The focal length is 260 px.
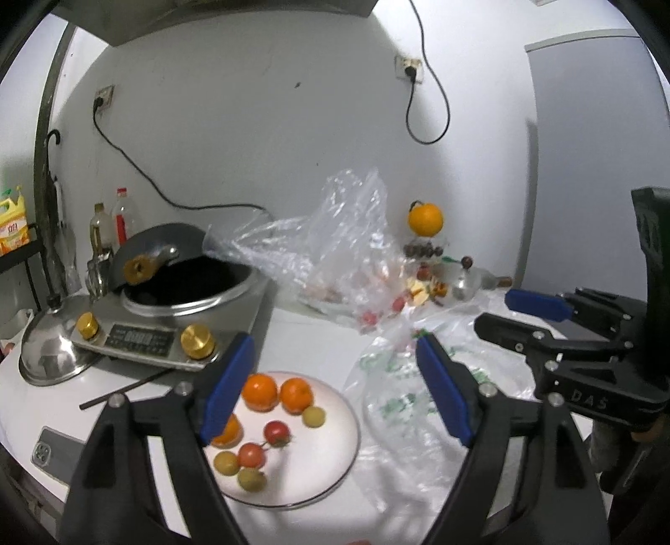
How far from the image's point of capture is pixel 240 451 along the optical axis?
185 millimetres

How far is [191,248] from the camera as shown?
0.445 metres

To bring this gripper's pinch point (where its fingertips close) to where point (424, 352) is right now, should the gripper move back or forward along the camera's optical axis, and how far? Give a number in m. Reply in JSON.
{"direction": "back", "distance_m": 0.026}

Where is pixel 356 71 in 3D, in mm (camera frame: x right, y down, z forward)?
(68, -578, 576)

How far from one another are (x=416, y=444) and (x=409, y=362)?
0.147 metres

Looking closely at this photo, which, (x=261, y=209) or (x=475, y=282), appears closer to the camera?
(x=475, y=282)

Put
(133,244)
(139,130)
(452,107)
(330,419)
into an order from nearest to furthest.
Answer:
1. (330,419)
2. (133,244)
3. (139,130)
4. (452,107)

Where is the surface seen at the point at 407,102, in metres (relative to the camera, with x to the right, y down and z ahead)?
(0.222, -0.504, 0.628)

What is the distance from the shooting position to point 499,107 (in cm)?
65.8

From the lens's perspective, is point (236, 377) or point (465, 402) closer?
point (465, 402)

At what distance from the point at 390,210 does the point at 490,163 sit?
44.1cm

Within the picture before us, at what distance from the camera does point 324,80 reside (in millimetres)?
576

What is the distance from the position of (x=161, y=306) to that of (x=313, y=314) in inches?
11.25

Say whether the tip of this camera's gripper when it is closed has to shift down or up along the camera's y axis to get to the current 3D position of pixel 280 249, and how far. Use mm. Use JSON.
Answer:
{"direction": "up", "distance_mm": 78}

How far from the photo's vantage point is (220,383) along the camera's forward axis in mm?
78

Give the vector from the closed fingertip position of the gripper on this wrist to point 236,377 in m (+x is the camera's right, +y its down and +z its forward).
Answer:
(-0.038, 0.008, -0.040)

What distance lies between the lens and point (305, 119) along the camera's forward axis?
611 millimetres

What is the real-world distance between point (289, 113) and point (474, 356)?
710 mm

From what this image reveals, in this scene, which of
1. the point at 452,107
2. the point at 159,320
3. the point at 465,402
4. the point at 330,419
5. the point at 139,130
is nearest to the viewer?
the point at 465,402

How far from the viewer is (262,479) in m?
0.165

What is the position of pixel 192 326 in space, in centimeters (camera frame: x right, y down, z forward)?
(-16.7, 6.7, 26.7)

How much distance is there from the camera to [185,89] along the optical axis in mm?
510

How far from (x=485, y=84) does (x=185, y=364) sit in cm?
113.4

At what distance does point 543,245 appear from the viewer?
1.870 ft

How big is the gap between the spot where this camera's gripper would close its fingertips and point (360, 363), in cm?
24.7

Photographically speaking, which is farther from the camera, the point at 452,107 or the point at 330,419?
the point at 452,107

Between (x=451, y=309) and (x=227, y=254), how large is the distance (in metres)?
0.411
